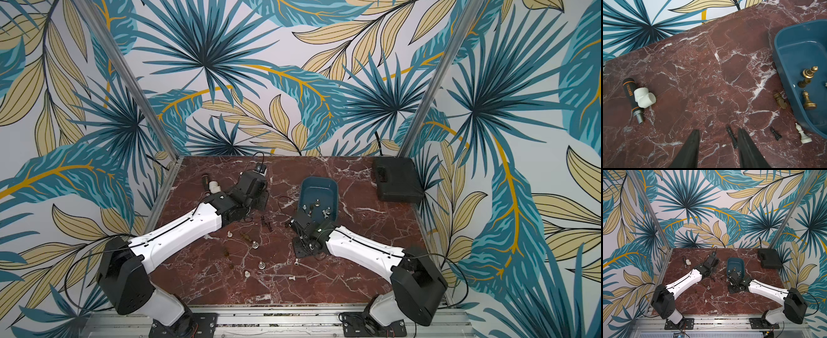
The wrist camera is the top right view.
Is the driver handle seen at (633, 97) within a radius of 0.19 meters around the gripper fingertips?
no
